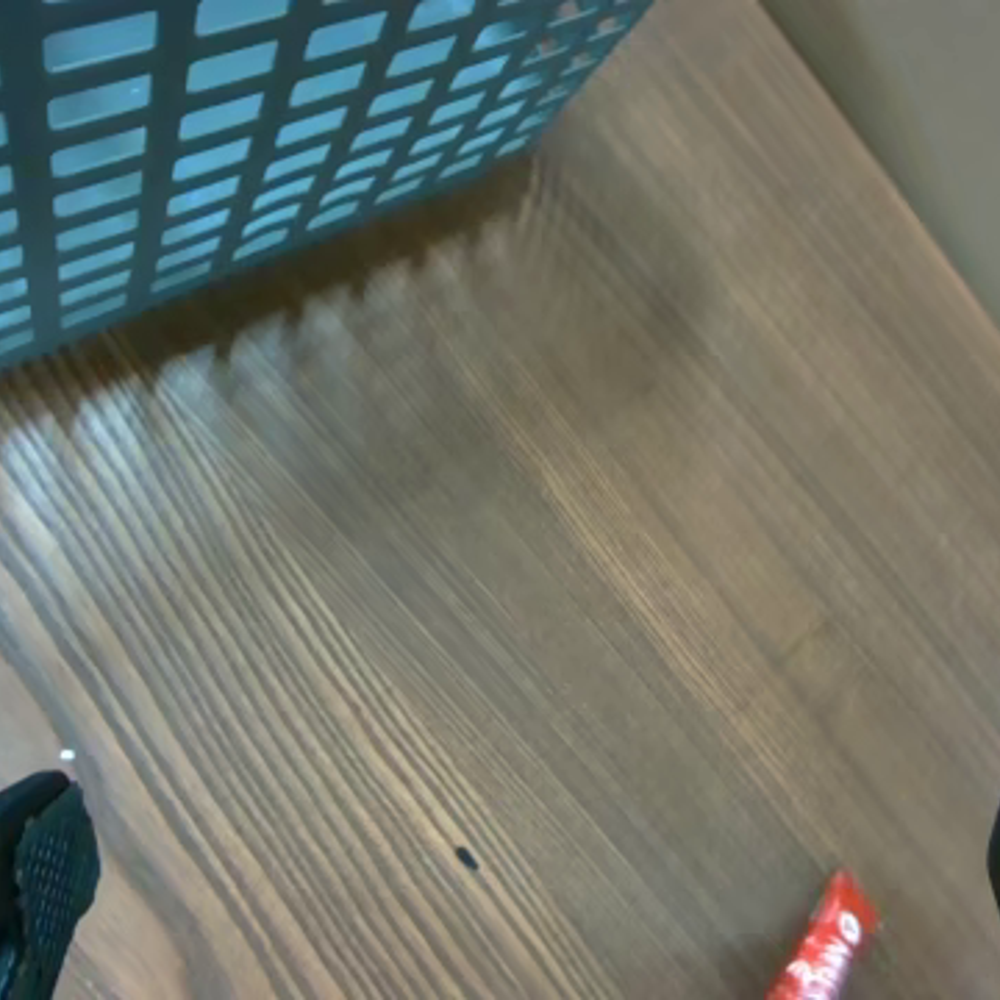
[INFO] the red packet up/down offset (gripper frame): Down: 31.7 centimetres.
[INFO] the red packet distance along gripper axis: 24.0 centimetres.
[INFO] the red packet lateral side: Right.
